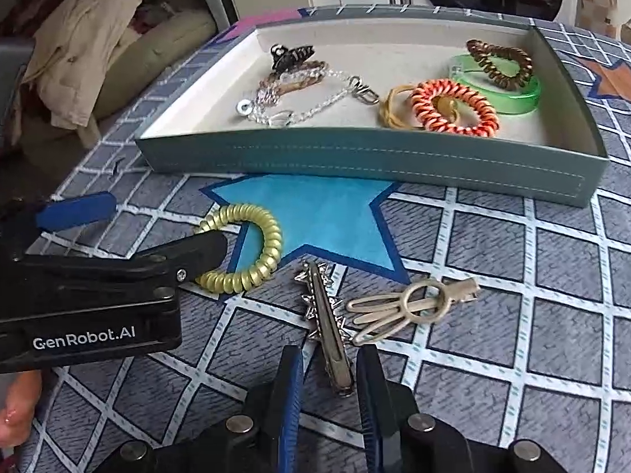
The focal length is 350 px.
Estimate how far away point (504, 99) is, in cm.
18.8
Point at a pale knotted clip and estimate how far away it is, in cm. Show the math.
Pixel: (385, 315)
Endpoints: (352, 324), (478, 287)
Apparent size = sqrt((478 - 352)^2 + (324 - 287)^2) = 131 px
Actual size ≈ 5.4 cm
Depth = focal length * actual size / apparent size = 350 * 5.4 / 131 = 14.4 cm
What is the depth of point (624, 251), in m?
0.131
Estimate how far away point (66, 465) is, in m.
0.122
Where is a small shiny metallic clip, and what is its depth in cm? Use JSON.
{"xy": [315, 276], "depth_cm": 15.4}
